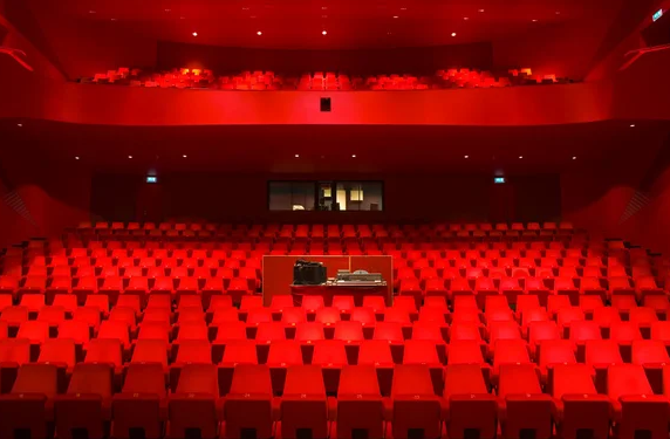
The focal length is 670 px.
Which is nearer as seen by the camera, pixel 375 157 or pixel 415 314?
pixel 415 314

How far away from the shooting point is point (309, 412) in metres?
3.68

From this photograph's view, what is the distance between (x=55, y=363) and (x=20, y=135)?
625 centimetres

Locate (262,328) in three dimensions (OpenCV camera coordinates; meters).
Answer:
(-0.56, 0.85, 5.17)

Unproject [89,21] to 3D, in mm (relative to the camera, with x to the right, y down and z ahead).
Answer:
(-3953, -3188, 10735)

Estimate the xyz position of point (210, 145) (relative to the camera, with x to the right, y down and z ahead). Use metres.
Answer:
(-1.91, -1.13, 10.22)

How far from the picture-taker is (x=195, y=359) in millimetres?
4658

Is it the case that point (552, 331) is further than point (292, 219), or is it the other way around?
point (292, 219)

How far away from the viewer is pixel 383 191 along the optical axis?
1307cm

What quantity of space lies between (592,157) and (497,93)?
300cm

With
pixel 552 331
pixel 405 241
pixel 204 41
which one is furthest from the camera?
pixel 204 41

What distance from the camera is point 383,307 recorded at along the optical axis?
6076 mm

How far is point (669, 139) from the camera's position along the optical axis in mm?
9081

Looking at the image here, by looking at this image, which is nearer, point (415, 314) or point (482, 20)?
point (415, 314)

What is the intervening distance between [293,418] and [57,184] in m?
9.03

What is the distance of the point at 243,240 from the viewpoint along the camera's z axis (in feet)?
31.8

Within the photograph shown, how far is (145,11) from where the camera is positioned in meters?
10.4

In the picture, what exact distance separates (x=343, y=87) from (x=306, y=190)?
9.48 feet

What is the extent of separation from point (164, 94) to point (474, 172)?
6.30 metres

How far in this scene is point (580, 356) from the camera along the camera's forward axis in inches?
190

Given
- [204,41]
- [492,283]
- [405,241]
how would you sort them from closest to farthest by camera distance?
[492,283] < [405,241] < [204,41]

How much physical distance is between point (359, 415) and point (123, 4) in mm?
8358

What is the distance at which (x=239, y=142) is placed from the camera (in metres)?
9.97
